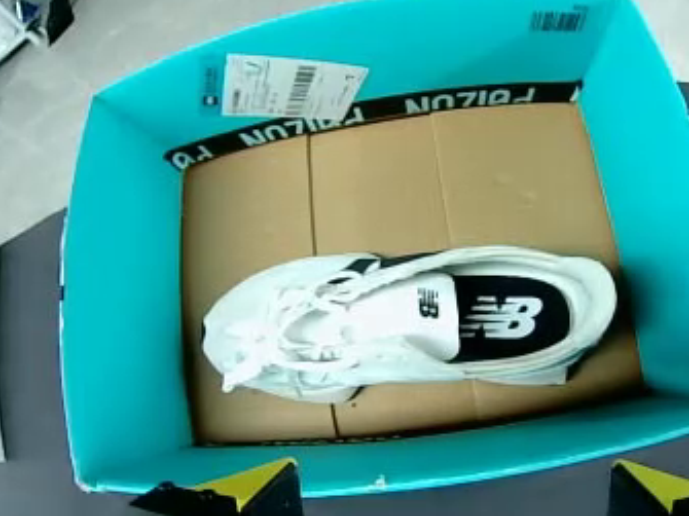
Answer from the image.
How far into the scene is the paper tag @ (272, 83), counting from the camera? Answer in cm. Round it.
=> 32 cm
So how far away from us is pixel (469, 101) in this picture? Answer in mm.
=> 359 mm
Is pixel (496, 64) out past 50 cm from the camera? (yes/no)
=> No
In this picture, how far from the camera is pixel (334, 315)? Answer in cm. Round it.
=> 27 cm
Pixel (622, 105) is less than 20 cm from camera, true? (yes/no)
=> No
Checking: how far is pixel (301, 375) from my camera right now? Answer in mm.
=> 275 mm
